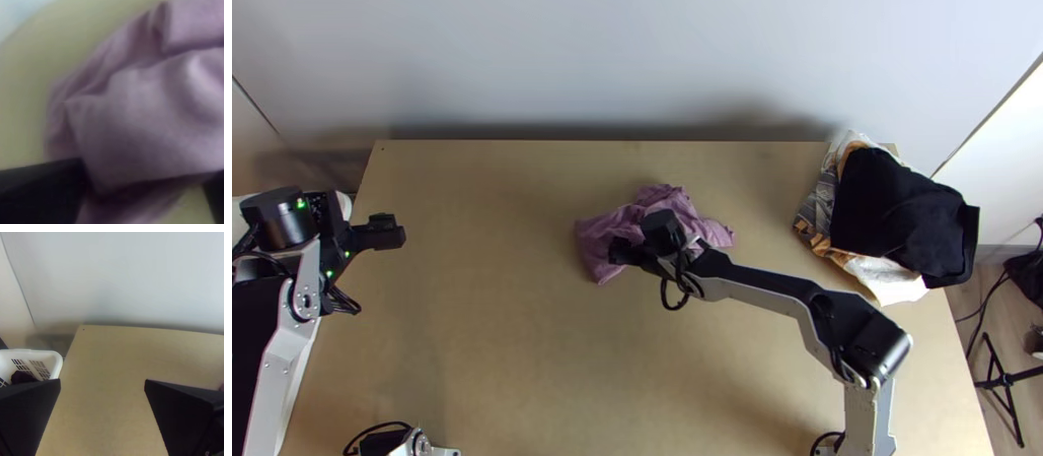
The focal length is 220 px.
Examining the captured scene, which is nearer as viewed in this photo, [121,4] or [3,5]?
[121,4]

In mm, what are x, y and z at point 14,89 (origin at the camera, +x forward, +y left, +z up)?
(324, 157, 34)

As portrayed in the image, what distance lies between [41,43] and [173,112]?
0.291 metres

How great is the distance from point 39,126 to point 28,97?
0.065 metres

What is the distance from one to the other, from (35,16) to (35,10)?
0.201 metres

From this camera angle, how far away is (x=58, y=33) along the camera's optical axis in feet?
0.953

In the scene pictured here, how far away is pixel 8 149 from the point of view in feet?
0.874

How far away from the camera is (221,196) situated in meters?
0.079

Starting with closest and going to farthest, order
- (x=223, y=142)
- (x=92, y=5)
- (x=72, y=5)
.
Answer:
1. (x=223, y=142)
2. (x=92, y=5)
3. (x=72, y=5)

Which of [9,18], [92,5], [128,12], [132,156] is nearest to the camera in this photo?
[132,156]

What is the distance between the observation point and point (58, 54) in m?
0.263

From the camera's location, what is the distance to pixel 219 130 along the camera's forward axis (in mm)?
74

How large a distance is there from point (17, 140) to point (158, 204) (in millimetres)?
211

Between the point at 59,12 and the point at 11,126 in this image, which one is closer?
the point at 11,126

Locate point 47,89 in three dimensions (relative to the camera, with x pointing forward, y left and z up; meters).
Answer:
(0.248, 0.076, 0.026)

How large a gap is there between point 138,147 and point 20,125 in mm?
218

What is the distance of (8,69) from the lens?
0.389 meters

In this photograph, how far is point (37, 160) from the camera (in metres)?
0.211

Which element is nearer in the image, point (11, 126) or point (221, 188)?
point (221, 188)

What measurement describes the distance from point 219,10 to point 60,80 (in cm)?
17.7

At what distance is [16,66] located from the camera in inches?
14.22

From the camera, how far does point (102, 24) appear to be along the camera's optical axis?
0.225 meters

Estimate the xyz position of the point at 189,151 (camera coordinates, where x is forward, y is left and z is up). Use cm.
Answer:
(7.8, -2.9, -1.5)
